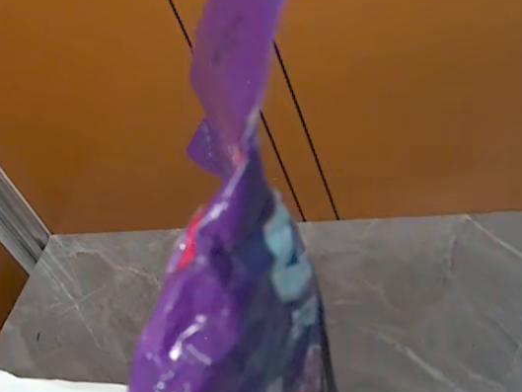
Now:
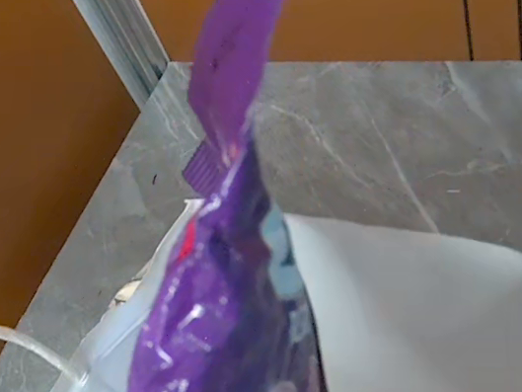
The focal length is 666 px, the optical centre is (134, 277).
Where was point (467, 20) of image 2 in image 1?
hidden
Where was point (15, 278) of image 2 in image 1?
out of view
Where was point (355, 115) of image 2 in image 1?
hidden
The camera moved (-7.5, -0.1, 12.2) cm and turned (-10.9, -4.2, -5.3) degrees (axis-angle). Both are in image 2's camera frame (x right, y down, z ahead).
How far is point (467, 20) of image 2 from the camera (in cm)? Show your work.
Same point in image 1: hidden, so can't triangulate
Estimated depth ~ 53.3 cm
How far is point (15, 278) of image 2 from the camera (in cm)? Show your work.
Same point in image 1: out of view, so can't triangulate
Estimated depth ~ 69.3 cm
